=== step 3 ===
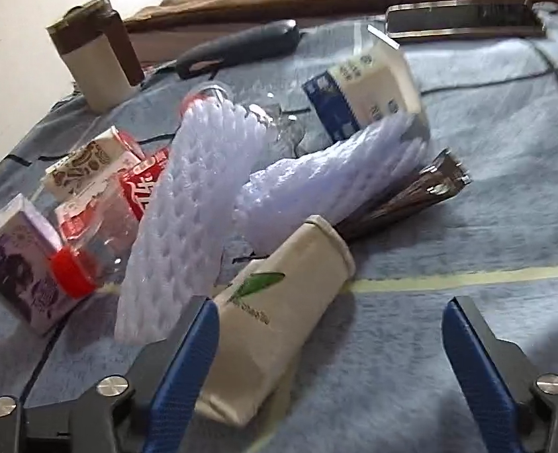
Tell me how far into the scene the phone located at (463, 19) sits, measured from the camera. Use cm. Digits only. 33.2
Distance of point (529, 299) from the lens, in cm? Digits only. 14.2
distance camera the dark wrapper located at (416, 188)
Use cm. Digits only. 18.7
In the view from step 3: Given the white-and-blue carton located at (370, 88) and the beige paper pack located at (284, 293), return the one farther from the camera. white-and-blue carton
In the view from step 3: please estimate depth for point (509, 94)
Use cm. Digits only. 23.3
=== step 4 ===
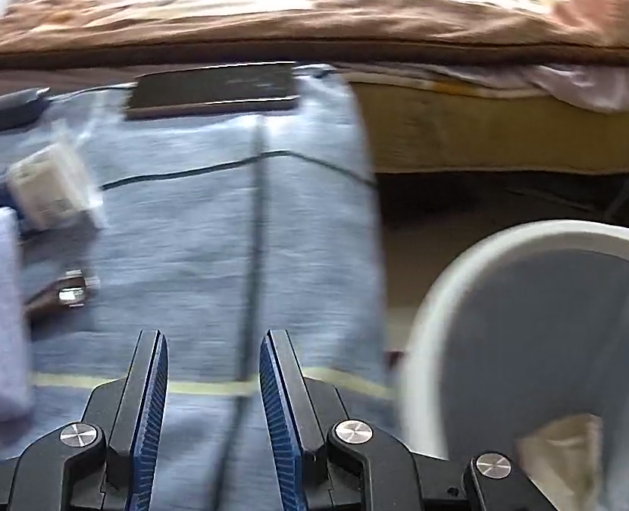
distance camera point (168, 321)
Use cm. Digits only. 22.0
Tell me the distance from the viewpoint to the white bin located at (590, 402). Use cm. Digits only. 29.1
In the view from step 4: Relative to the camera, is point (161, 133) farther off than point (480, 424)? Yep
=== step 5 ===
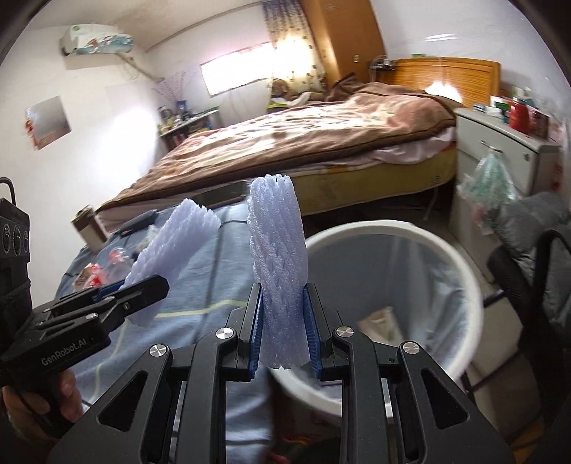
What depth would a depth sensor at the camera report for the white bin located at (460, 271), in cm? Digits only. 18.1
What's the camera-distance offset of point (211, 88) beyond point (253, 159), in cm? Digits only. 149.0
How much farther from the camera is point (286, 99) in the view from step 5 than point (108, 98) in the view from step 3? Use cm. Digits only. 178.2
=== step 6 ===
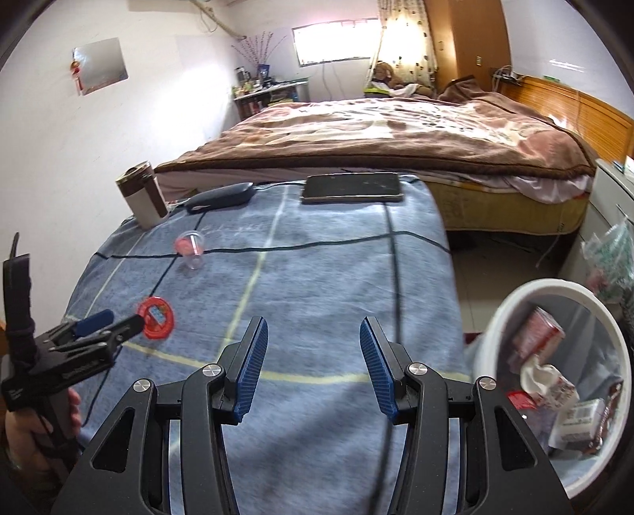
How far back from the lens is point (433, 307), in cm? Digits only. 19.6
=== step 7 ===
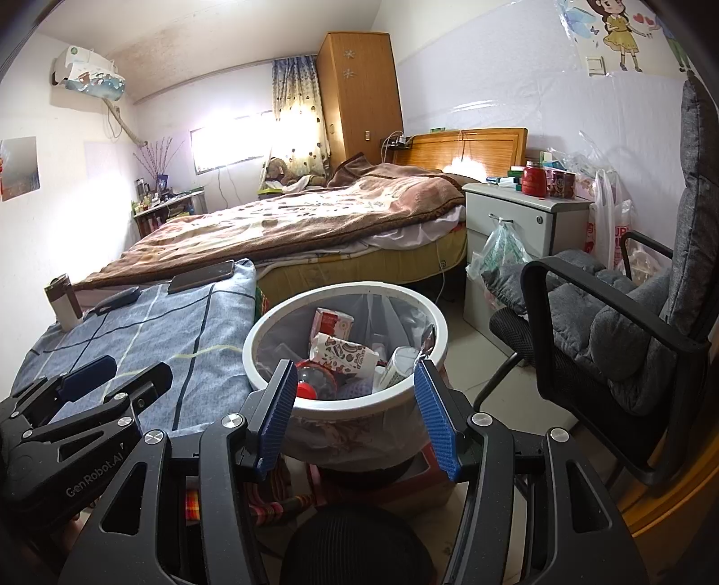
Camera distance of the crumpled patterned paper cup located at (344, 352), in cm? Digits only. 34.0
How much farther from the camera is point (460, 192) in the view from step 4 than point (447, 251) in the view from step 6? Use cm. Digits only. 81.8
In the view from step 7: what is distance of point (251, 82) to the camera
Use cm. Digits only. 213.6
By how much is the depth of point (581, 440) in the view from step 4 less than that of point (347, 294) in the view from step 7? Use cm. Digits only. 16.0
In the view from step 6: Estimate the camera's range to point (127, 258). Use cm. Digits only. 36.3
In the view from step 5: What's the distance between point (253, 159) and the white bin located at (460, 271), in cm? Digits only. 75.8
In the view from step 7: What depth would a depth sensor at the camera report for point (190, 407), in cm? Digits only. 23.1
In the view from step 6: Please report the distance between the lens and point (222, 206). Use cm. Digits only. 41.2
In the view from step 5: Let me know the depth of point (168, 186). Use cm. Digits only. 78.8
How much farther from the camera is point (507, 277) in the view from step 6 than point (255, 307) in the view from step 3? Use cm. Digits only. 61.1
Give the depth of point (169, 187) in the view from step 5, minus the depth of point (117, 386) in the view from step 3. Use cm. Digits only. 70.5
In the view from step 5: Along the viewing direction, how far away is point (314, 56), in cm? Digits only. 195.9
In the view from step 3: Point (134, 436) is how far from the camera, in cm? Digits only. 6.9
